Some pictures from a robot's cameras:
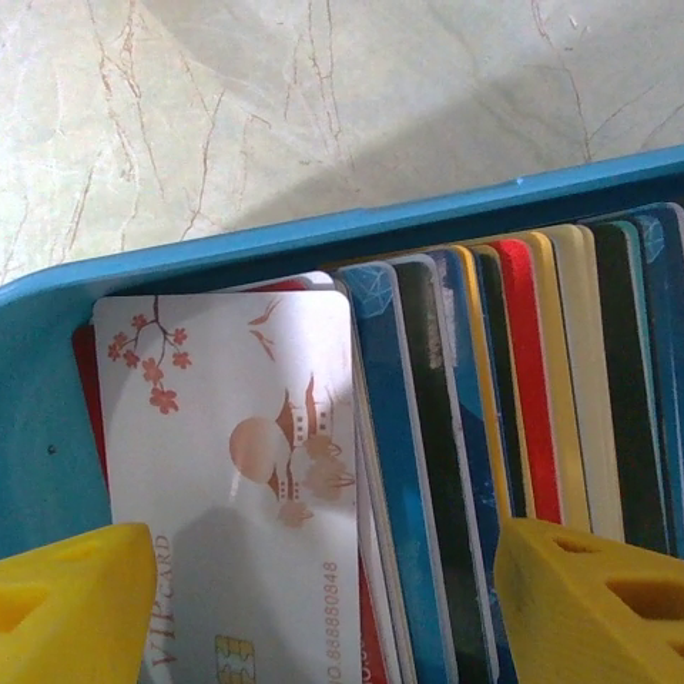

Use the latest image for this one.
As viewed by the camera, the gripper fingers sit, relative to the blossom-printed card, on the right.
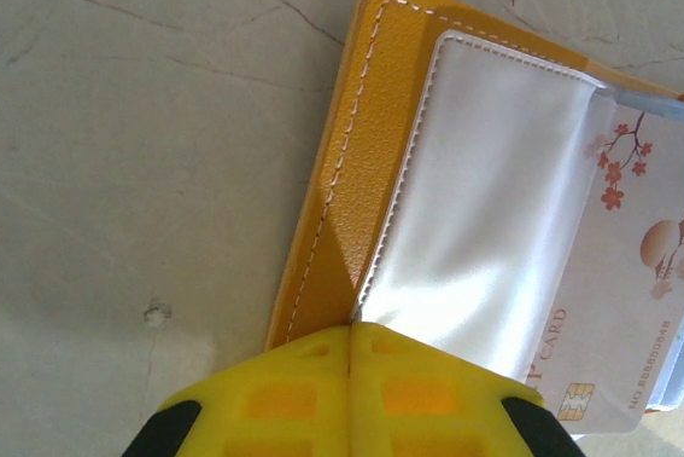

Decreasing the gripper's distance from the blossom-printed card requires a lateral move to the right.
